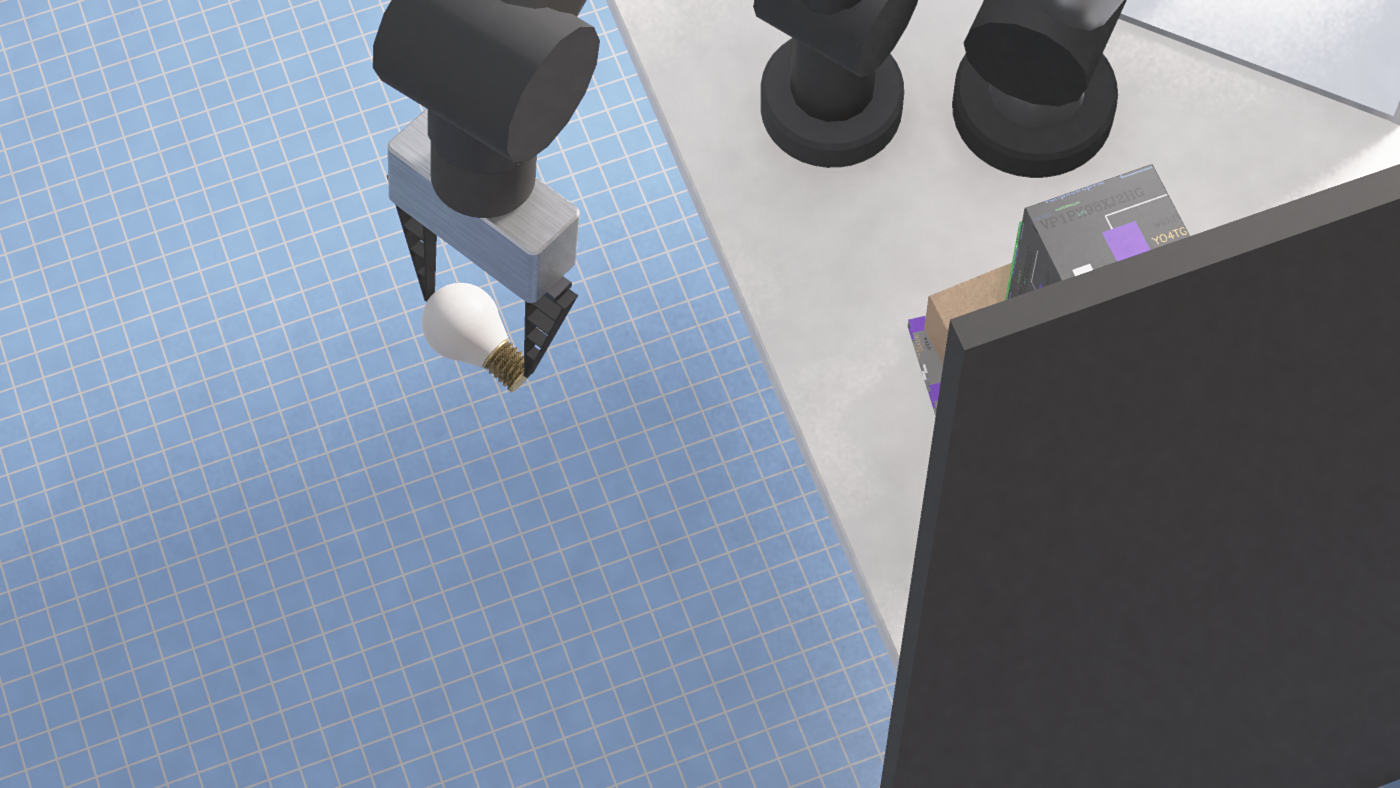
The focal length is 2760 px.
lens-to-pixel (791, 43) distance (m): 2.23
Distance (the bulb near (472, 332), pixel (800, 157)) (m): 0.49
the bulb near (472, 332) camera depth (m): 1.81
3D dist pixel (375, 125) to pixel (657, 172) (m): 0.34
